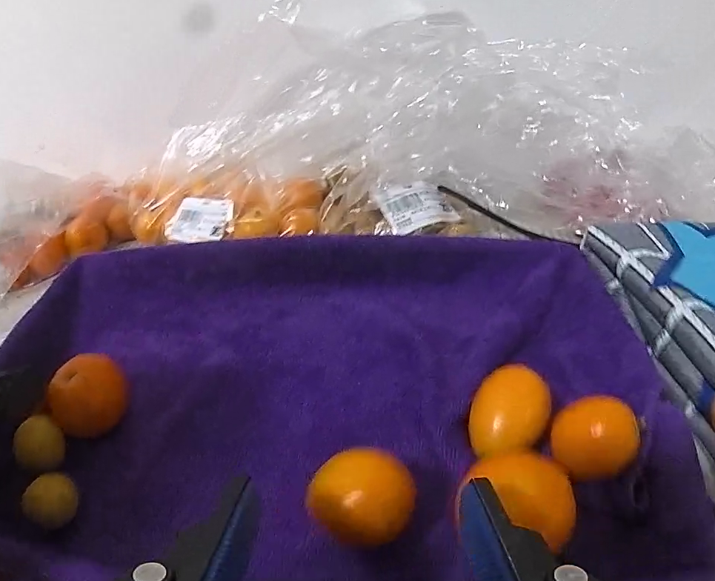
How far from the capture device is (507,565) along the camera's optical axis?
0.229 feet

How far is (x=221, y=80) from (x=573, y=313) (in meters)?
0.341

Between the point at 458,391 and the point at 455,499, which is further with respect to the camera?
the point at 458,391

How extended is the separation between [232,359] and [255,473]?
73 mm

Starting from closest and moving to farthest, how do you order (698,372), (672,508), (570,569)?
(570,569), (672,508), (698,372)

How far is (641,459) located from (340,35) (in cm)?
36.9

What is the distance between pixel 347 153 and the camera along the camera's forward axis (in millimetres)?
349

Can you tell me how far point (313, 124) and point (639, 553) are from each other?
355 mm

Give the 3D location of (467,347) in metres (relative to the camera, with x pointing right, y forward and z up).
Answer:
(0.054, 0.218, -0.027)

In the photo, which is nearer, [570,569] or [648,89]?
[570,569]

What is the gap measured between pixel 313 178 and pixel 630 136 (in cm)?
27.0

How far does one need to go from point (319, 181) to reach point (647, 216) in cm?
24.9

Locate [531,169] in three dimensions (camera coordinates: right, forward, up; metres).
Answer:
(0.132, 0.326, 0.097)

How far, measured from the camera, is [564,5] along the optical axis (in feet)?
1.041

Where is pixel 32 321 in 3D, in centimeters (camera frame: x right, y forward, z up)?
(-19.6, 22.5, -1.0)

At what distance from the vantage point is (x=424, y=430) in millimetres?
182

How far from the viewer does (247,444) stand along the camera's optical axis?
0.598 feet

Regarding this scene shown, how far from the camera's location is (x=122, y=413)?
7.51 inches

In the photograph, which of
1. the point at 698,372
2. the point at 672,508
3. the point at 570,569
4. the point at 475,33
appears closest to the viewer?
the point at 570,569

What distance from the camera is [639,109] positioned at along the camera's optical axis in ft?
1.121

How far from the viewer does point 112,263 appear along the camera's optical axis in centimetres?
27.1

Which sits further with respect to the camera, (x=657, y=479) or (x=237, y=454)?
(x=237, y=454)

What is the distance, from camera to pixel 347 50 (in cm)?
34.8
